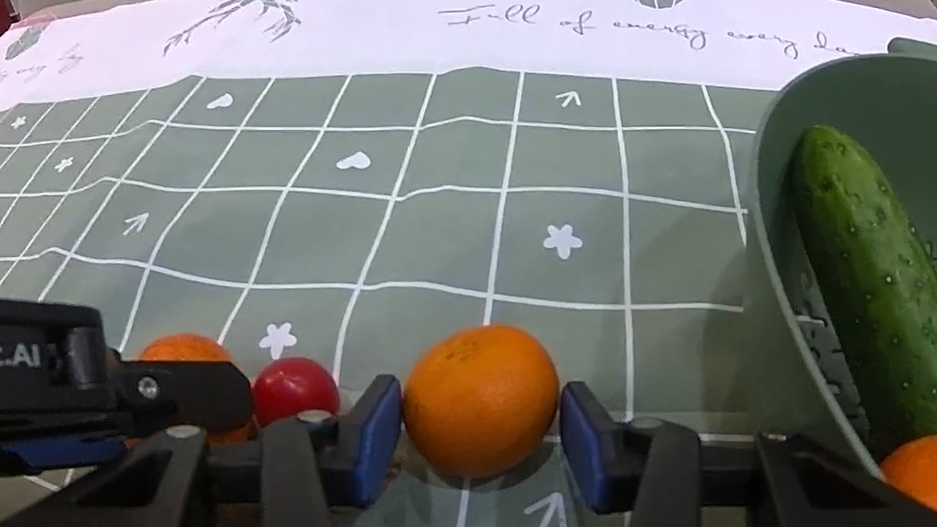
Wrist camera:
If the cucumber were pushed sideways until it fit snugly against the smoother orange at (480,397), which way would it travel in the photo, left or right?

left

To approach the cucumber from the side away from the red fruit at (292,386), do I come in from the right or left, in the camera view?

right

In Hebrew reading order, which of the smoother orange at (480,397) or the red fruit at (292,386) would be read last?

the red fruit

